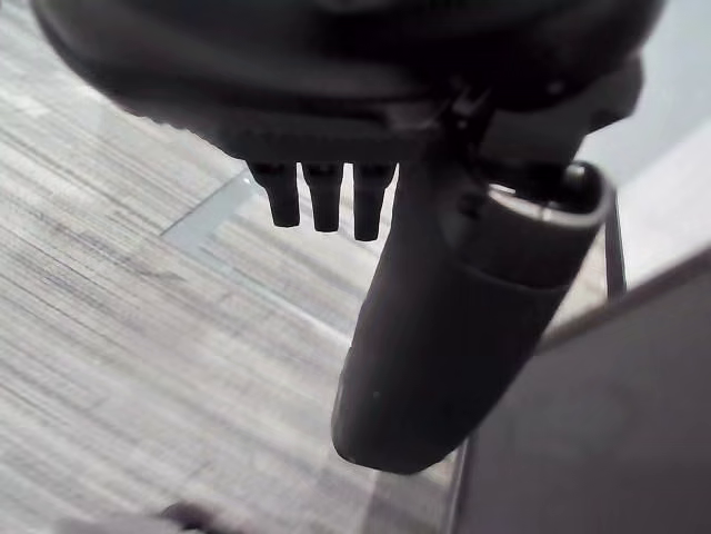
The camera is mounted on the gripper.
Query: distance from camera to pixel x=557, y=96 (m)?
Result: 0.066
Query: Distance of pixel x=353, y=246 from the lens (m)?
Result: 0.838
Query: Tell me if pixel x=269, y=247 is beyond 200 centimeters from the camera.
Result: No.
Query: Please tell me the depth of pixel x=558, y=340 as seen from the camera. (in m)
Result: 0.262
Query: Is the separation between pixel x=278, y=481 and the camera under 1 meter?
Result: Yes.
